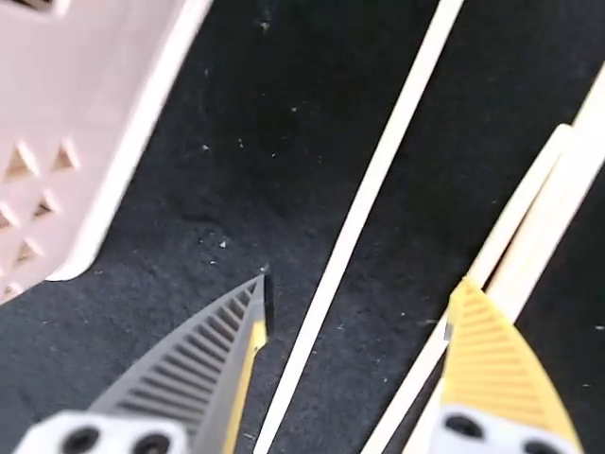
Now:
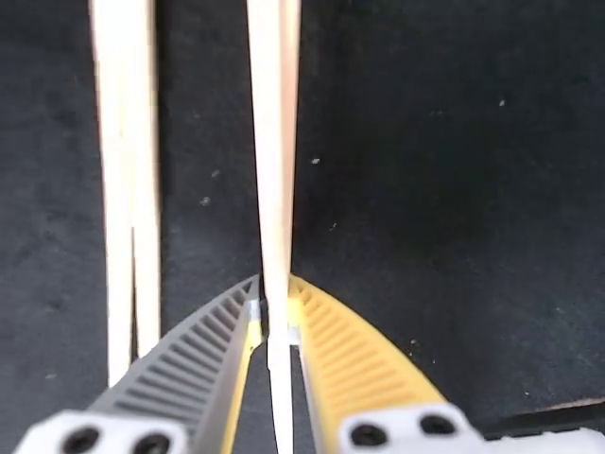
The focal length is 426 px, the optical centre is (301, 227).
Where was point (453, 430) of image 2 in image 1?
on the gripper
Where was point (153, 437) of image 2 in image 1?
on the gripper
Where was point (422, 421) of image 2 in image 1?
on the gripper
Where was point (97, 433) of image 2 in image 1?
on the gripper
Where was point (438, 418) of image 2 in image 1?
on the gripper
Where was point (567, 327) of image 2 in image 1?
out of view
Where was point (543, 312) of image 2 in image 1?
out of view
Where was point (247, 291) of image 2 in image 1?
on the gripper
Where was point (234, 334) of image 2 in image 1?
on the gripper
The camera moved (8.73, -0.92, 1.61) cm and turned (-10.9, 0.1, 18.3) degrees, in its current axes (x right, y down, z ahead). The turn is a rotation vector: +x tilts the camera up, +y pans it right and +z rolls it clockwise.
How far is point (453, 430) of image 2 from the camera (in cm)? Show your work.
In image 1: it moves with the camera, so can't triangulate
Depth by eye ≈ 7.4 cm
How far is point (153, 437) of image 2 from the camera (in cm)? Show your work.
In image 1: it moves with the camera, so can't triangulate
Depth by eye ≈ 7.0 cm
